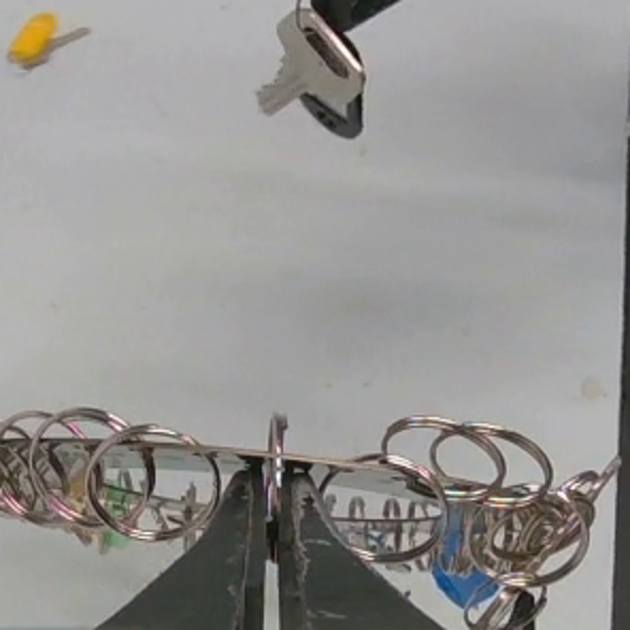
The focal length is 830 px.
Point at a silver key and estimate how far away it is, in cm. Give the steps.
Pixel: (320, 64)
Opposite edges: (307, 9), (312, 94)
Size in the image = sqrt((312 - 307)**2 + (94 - 9)**2) = 85 px
Real size ~ 1.9 cm
Distance from the camera = focal length * real size / size in the image = 830 * 1.9 / 85 = 18.6 cm
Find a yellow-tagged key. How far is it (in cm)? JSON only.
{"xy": [30, 47], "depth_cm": 58.5}
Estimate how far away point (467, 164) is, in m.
0.52
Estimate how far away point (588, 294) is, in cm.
47.8
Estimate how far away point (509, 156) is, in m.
0.52
